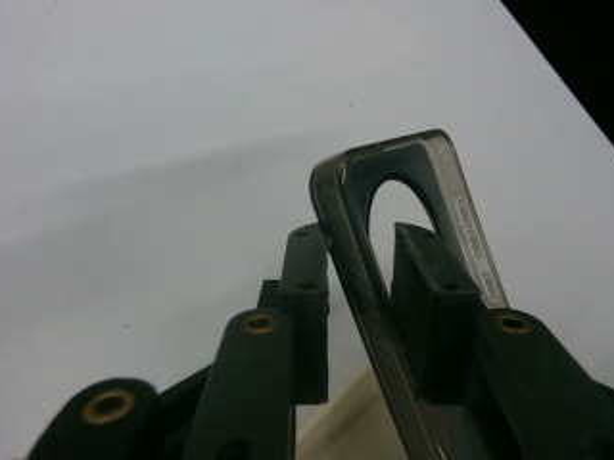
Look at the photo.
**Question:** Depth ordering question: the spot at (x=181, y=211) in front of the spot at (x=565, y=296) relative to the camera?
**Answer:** Yes

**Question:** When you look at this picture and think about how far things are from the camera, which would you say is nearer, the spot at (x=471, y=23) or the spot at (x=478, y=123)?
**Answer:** spot at (x=478, y=123)

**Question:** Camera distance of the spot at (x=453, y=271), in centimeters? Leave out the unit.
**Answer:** 8.2

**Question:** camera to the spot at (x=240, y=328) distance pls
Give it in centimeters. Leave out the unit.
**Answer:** 7.0

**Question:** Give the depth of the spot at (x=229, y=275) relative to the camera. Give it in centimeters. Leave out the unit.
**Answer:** 20.2

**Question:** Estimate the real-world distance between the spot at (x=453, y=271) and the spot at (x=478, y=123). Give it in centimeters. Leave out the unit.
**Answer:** 27.0

